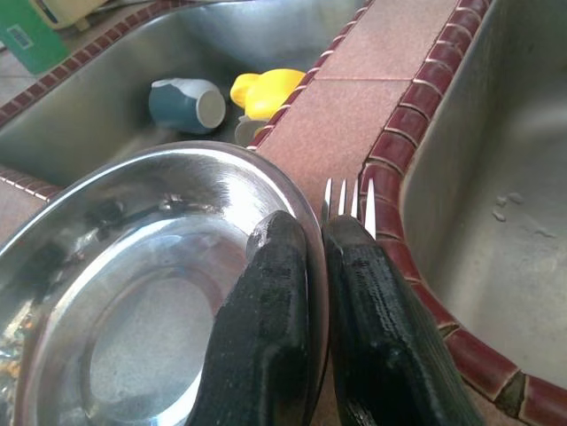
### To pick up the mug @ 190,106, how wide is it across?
7.3 centimetres.

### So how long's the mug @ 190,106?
11.4 centimetres.

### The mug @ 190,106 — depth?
49.3 centimetres.

